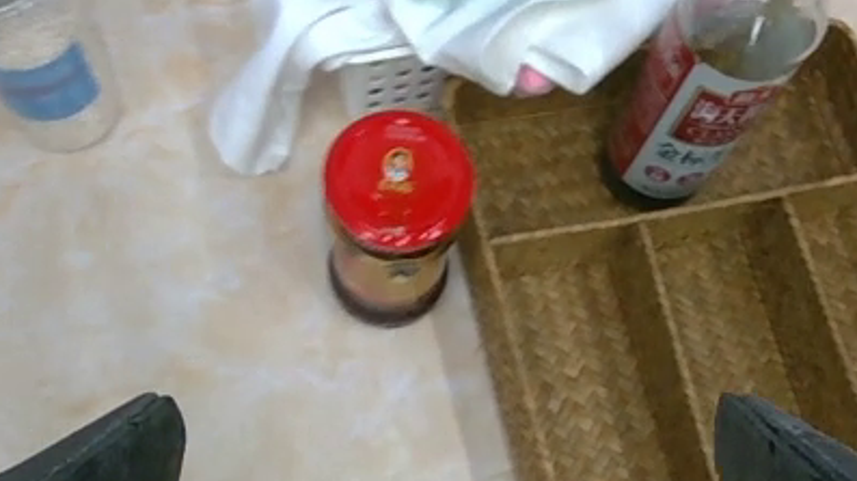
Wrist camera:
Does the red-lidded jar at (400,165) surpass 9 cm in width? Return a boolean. False
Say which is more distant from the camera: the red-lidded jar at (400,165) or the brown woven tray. The brown woven tray
